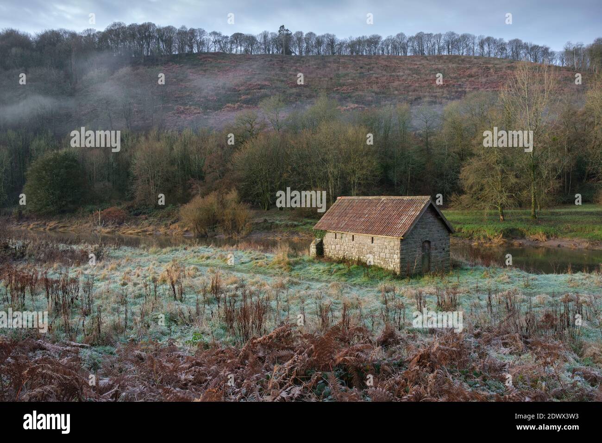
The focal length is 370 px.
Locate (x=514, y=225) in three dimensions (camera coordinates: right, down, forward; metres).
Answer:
(18.60, 0.34, 32.34)

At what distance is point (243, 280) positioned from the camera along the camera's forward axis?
15.1 m

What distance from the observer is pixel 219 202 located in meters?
36.9

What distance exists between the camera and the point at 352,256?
66.8ft

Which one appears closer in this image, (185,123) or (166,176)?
(166,176)

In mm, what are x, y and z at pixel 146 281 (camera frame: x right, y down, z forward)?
(-5720, 2231, 13695)

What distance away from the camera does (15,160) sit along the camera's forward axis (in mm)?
60750

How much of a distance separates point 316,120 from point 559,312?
44.0 m

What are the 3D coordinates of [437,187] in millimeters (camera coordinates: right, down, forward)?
(17133, -4203, 46438)

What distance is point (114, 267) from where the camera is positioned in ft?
58.7

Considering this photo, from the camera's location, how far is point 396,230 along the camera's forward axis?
1772 centimetres

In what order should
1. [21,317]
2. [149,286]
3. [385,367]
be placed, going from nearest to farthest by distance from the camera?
1. [385,367]
2. [21,317]
3. [149,286]

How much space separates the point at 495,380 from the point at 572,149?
1840 inches

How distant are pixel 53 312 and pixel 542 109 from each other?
127 feet

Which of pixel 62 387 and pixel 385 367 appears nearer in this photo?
pixel 62 387

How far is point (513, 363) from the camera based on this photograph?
6.46m

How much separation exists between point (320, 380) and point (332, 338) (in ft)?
2.98

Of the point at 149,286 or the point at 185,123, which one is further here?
the point at 185,123

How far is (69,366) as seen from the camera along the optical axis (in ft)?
18.5

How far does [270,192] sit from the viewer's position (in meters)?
45.8

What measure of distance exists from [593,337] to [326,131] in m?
34.6

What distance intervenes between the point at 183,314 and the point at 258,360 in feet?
13.7
